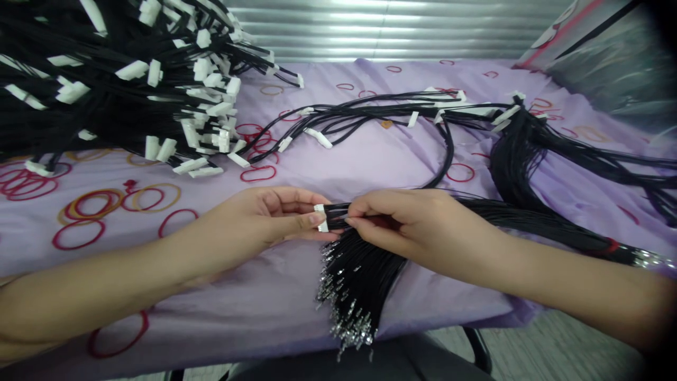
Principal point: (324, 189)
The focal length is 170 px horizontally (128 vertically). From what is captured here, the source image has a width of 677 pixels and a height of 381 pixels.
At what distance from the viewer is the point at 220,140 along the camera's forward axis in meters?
0.192

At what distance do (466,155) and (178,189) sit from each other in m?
0.360

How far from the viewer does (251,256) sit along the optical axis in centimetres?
10.4

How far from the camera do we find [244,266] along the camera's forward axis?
143 mm

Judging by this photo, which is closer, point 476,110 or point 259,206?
point 259,206

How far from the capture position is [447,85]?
0.342 m

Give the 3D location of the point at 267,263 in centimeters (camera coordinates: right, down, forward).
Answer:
(-5.0, 8.6, 14.5)

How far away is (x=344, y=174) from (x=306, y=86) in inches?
10.71

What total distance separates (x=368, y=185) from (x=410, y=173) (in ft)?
0.206

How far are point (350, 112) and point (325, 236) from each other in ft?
0.842

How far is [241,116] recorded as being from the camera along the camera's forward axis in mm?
262

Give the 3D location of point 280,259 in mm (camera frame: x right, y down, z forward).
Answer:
(-40, 82, 148)

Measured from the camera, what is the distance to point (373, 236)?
12.5 cm

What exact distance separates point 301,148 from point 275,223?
0.509ft

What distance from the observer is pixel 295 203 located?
159 mm

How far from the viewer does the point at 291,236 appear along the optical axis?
0.150m

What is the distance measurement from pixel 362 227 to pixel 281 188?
7.9cm

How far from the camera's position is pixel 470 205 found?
0.582 feet

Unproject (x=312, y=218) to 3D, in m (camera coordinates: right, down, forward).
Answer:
(-0.011, 0.031, 0.138)
